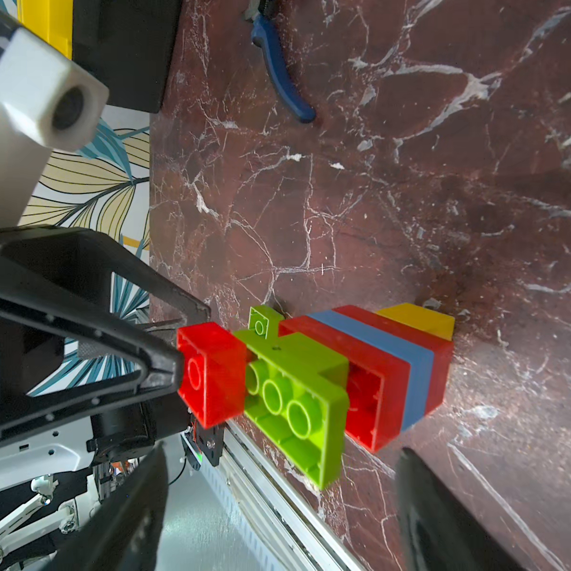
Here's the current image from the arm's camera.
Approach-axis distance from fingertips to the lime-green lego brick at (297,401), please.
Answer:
0.9 inches
